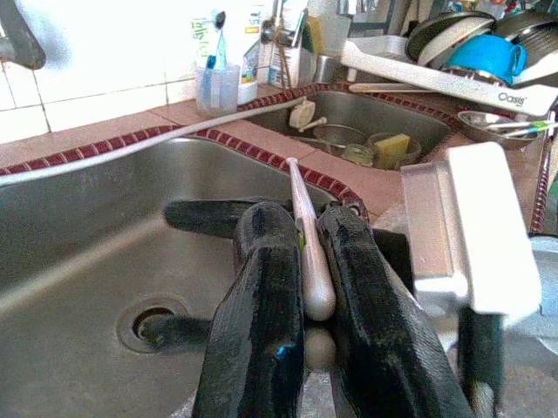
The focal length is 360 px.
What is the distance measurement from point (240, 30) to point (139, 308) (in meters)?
0.45

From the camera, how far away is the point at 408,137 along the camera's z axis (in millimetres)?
784

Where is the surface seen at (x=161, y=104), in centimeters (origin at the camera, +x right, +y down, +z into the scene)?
(-20.5, -17.3, 59.1)

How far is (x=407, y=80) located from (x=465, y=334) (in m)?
0.80

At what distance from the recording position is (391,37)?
3.318 ft

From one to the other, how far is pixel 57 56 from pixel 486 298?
0.52 metres

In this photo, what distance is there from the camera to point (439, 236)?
10.2 centimetres

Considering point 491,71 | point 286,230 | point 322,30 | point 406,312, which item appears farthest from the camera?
point 322,30

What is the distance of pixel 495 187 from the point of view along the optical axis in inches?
4.01

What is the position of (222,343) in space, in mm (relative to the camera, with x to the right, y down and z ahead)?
(-11, 24, 61)

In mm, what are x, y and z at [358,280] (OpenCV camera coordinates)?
(14, 14, 68)

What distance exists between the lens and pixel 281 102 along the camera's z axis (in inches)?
28.09

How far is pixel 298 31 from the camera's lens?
2.289 feet

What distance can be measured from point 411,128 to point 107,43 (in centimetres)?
62.5

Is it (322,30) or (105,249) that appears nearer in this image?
(105,249)

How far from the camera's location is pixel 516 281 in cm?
9.1

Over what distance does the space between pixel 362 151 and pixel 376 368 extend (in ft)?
1.86

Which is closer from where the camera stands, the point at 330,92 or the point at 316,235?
the point at 316,235

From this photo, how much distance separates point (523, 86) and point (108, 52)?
78.5cm

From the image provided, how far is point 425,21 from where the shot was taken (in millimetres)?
872

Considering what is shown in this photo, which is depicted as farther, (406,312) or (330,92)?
(330,92)

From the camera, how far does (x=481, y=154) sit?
0.11 m

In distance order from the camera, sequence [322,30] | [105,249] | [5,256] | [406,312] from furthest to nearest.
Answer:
[322,30]
[105,249]
[5,256]
[406,312]
